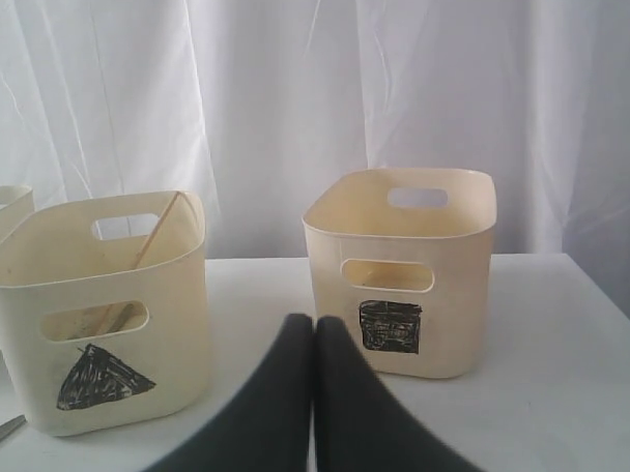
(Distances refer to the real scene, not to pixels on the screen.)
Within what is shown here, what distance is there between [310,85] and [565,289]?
17.18 inches

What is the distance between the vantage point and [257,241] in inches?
33.63

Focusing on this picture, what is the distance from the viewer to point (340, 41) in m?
0.71

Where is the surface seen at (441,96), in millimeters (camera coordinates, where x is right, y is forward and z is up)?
(181, 725, 199)

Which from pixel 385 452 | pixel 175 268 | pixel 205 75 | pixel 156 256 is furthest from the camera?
pixel 205 75

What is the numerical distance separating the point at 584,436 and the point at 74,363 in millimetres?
403

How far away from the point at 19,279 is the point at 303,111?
445 millimetres

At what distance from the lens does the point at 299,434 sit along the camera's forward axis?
74 millimetres

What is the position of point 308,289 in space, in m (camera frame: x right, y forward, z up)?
(-0.009, 0.689, -0.072)

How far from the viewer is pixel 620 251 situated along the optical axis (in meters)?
0.76

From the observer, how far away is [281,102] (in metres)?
0.76

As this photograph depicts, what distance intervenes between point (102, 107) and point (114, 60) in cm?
7.8

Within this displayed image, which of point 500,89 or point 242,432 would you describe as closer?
point 242,432

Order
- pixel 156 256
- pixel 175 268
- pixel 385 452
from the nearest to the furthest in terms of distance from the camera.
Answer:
pixel 385 452 < pixel 175 268 < pixel 156 256

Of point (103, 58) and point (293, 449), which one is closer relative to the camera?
point (293, 449)

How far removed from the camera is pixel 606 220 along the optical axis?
74.3 cm

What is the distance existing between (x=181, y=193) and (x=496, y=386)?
39.7 cm

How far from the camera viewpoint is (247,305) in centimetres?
66.1

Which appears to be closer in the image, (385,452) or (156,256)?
(385,452)

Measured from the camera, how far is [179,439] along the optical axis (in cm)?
44.4

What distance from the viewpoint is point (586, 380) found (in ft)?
1.53

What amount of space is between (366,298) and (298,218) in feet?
1.25

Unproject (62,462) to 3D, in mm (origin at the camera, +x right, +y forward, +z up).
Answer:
(-207, 431, -186)
